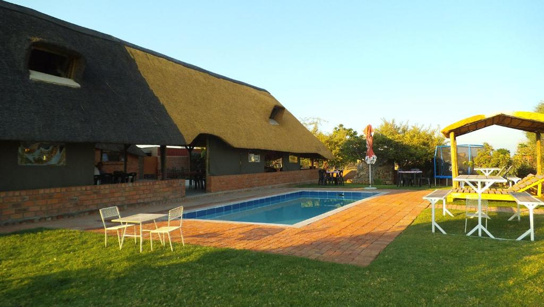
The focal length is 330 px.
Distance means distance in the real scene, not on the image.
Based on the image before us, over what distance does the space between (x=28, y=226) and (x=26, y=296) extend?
474 cm

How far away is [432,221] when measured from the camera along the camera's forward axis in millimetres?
5941

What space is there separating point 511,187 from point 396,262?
6.20 meters

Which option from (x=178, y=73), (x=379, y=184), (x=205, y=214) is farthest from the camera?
(x=379, y=184)

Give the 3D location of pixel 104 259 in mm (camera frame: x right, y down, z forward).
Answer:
(-2406, 1526, 4711)

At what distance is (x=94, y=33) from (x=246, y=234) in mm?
10326

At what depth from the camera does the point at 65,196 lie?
858 cm

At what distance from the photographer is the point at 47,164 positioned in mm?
8789

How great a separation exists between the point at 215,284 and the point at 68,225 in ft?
17.9

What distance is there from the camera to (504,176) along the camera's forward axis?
35.2 ft

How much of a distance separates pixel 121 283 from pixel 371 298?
9.14 ft

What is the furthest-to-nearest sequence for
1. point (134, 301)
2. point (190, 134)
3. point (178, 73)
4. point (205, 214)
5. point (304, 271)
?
1. point (178, 73)
2. point (190, 134)
3. point (205, 214)
4. point (304, 271)
5. point (134, 301)

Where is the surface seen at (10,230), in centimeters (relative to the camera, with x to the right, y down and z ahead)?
(-546, 161, 686)

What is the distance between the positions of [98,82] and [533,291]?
11257 millimetres

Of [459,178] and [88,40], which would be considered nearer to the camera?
[459,178]

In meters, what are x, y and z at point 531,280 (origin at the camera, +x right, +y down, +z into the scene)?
(2.78, 1.36, 3.52)

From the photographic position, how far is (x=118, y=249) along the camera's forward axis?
5.24m

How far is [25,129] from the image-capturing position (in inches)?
292

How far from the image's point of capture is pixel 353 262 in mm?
4328

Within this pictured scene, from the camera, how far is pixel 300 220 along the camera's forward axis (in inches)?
386

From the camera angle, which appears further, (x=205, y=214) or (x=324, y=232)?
(x=205, y=214)

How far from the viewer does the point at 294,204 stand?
13312 mm

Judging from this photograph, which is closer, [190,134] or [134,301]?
[134,301]
